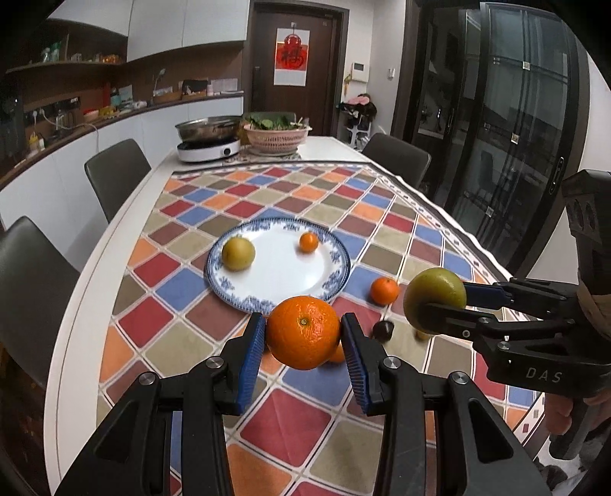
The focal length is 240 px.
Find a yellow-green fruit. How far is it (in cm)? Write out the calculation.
Position in the image: (238, 253)
Edge pixels: (238, 235), (238, 272)
Apparent span = 272 − 235 = 37 px
Physical span ≈ 5.3 cm
Depth = focal length × physical span / apparent span = 240 × 5.3 / 37 = 34.4 cm
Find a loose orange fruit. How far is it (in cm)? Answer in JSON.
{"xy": [385, 290], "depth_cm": 29.4}
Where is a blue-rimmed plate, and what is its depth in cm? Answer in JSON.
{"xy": [336, 282], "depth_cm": 32.1}
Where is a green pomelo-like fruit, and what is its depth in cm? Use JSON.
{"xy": [434, 298], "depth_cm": 13.5}
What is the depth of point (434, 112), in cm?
199.7
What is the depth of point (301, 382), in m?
0.223
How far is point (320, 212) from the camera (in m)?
0.492
